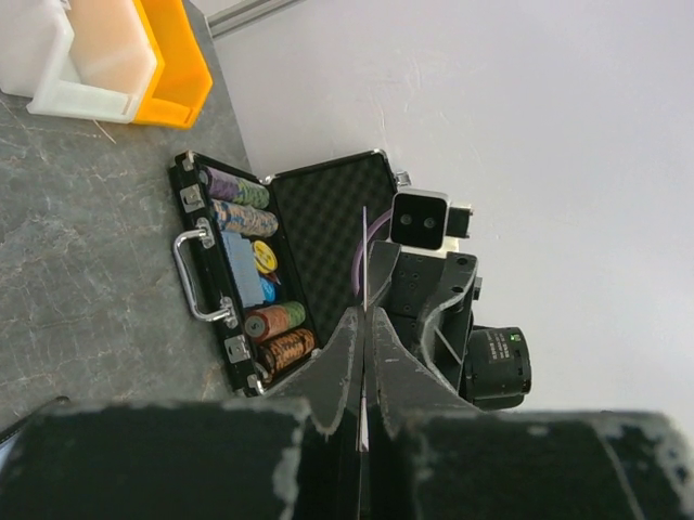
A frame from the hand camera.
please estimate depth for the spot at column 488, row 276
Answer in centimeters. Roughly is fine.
77 centimeters

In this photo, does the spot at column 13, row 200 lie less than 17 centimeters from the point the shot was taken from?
No

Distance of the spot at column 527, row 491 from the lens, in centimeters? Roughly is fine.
3 centimeters

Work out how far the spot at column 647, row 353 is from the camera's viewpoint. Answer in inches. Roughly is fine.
28 inches

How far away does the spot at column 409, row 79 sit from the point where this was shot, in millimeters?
795 millimeters

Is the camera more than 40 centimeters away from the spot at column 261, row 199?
Yes

